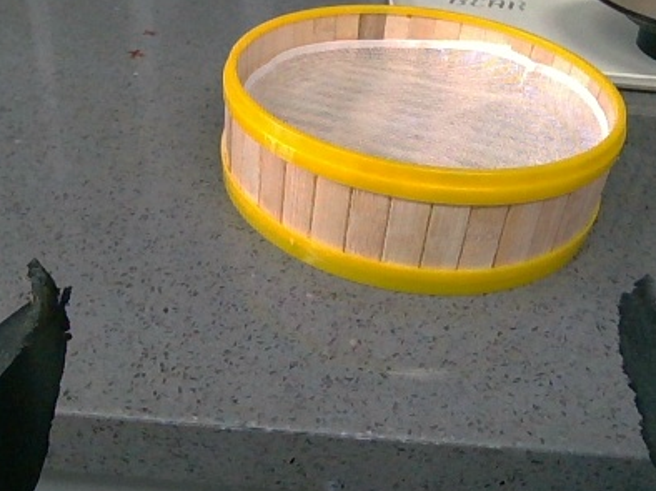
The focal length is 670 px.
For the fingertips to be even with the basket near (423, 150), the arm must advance 25 centimetres.
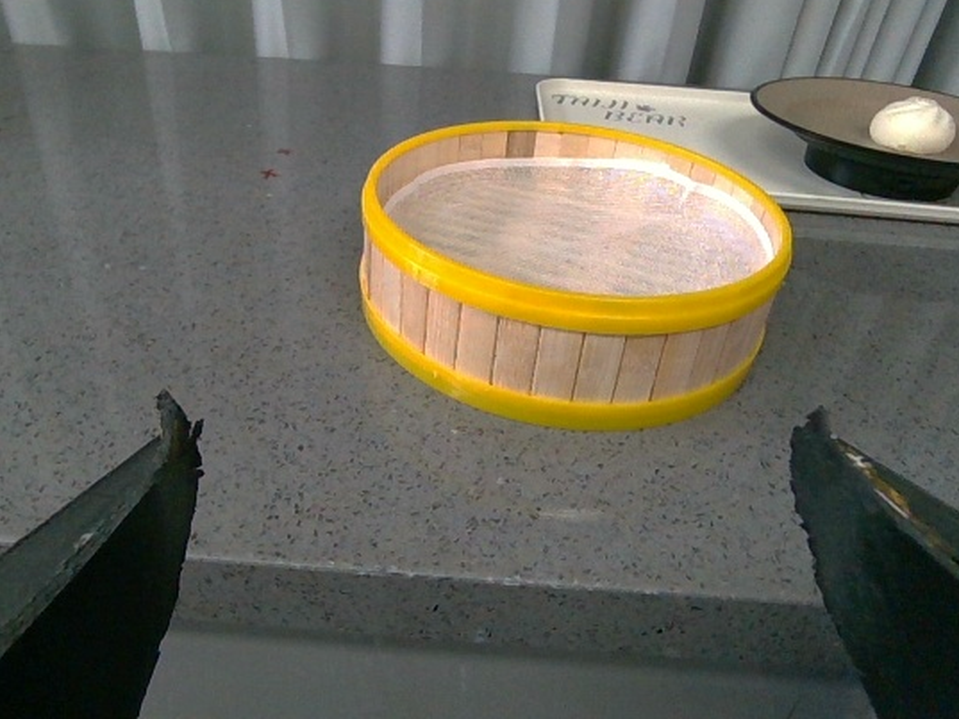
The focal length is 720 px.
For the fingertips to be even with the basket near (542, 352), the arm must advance 17 centimetres.
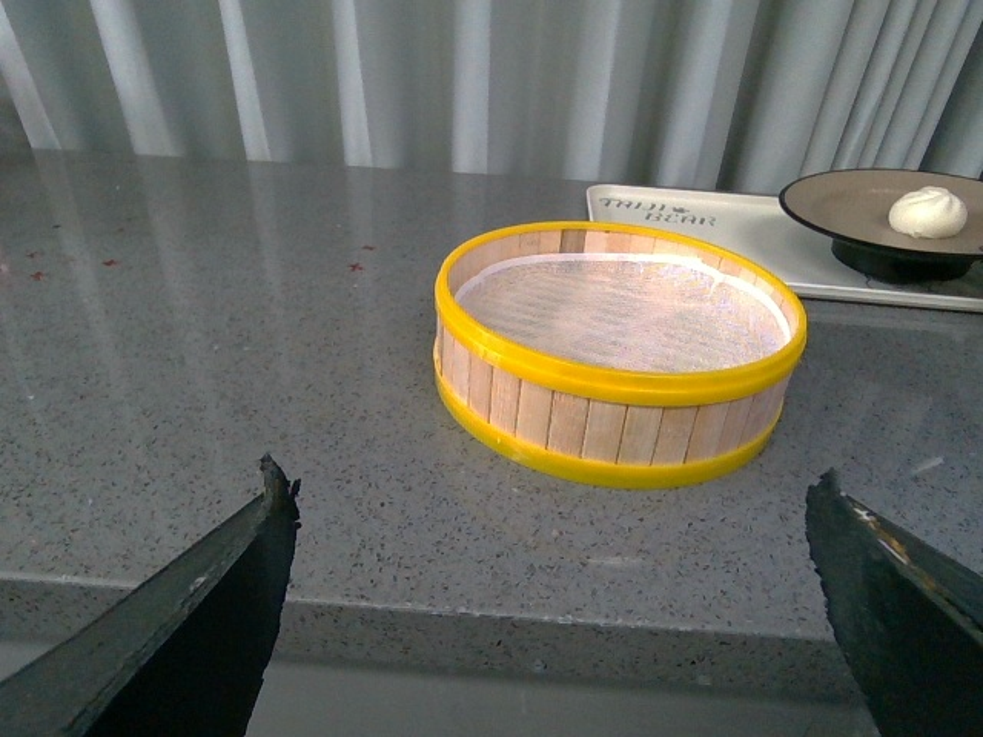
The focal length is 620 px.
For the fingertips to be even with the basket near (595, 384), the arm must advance 17 centimetres.
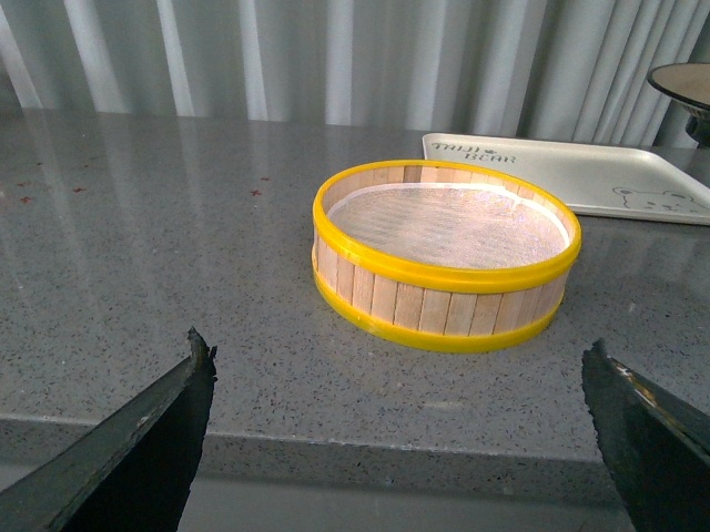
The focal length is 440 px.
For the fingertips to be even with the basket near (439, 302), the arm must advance 16 centimetres.
